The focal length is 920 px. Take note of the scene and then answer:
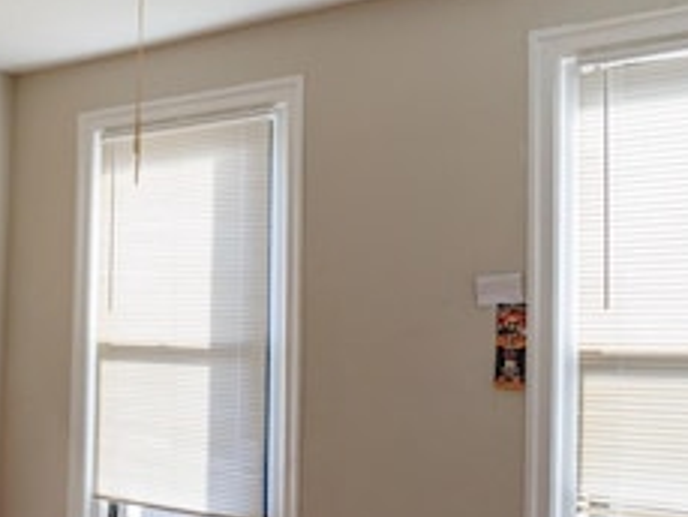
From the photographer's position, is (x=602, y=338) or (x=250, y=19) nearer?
(x=602, y=338)

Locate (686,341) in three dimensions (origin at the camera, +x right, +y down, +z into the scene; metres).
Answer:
(0.94, 0.25, 2.74)

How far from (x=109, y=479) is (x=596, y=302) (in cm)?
204

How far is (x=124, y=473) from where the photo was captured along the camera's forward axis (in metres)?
3.63

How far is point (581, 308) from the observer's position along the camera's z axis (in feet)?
9.48

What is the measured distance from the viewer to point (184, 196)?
365 cm

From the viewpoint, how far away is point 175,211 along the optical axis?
3.67m

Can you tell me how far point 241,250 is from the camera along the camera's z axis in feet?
11.4

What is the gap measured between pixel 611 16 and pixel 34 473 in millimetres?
2824

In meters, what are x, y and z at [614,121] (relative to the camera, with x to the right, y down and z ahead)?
(0.77, -0.38, 2.93)

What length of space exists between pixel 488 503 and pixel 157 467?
1.39 m

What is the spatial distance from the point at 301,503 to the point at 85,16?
1.95 m

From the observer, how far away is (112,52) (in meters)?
3.85

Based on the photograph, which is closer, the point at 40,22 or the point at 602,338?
the point at 602,338

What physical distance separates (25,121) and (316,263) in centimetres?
172

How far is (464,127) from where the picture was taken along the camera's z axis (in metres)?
3.07

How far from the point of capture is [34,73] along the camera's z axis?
4115 mm

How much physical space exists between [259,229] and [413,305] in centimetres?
71

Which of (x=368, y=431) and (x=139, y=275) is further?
(x=139, y=275)

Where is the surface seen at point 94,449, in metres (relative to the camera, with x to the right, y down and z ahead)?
(-1.07, 0.81, 3.74)

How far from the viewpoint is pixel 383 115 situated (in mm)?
3211
